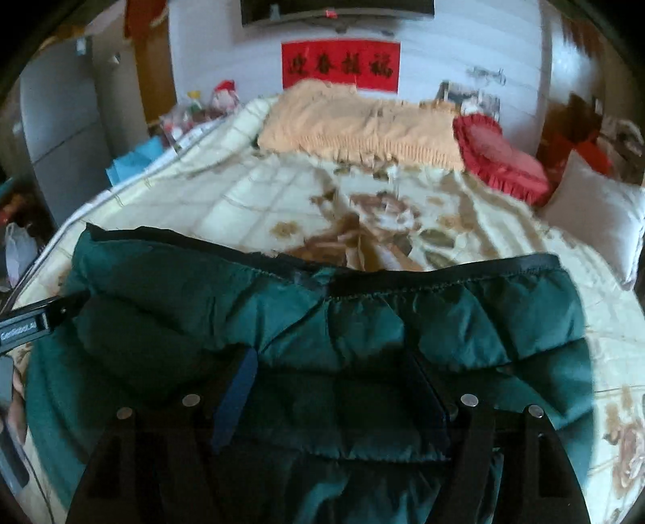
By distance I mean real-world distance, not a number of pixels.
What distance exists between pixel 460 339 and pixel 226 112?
110.2 centimetres

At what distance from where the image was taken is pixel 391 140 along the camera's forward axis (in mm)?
612

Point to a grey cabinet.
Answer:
(65,120)

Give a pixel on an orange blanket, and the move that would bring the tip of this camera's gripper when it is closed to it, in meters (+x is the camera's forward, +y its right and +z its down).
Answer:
[355, 125], offset (0.504, 0.091, -0.522)

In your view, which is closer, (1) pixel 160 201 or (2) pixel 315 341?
(2) pixel 315 341

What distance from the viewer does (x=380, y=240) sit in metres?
0.278

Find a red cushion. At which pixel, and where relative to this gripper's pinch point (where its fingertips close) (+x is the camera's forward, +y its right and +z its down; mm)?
(500, 157), offset (392, 515, -413)

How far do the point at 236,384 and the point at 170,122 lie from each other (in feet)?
3.911

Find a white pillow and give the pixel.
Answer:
[596,217]

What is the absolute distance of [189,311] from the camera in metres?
0.117

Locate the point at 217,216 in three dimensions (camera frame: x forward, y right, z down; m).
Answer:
(0.344, -0.164, -0.106)

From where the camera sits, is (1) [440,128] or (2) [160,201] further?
(1) [440,128]

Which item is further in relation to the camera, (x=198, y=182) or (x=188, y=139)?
(x=188, y=139)

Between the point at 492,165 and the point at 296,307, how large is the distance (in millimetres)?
728

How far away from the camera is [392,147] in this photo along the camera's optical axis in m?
0.615

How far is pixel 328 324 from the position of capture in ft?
0.421

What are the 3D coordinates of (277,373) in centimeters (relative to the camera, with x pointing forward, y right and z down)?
(11.4, -2.3, 4.3)

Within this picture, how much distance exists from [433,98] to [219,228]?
3.119 ft

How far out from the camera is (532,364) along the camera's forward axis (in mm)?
93

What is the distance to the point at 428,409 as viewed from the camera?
7.5cm

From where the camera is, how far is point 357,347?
11.9cm
